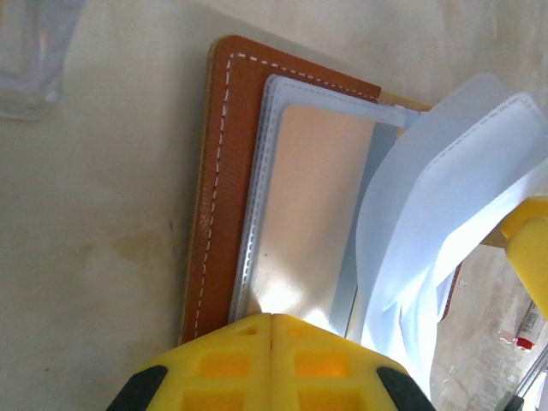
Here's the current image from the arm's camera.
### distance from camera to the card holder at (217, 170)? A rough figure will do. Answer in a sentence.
The card holder at (217, 170) has a depth from the camera of 72 mm.

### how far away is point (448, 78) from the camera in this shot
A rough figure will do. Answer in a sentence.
The z-distance from the camera to point (448, 78) is 145 mm.

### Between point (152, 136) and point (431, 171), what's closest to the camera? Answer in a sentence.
From the camera's viewpoint, the closer of point (152, 136) and point (431, 171) is point (152, 136).

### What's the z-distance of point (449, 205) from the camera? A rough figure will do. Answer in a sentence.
The range from the camera to point (449, 205) is 98 mm.

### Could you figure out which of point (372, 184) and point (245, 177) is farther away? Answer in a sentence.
Checking point (372, 184) against point (245, 177), the farther from the camera turns out to be point (372, 184).

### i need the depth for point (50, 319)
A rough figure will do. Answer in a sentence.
Point (50, 319) lies at roughly 65 mm from the camera.

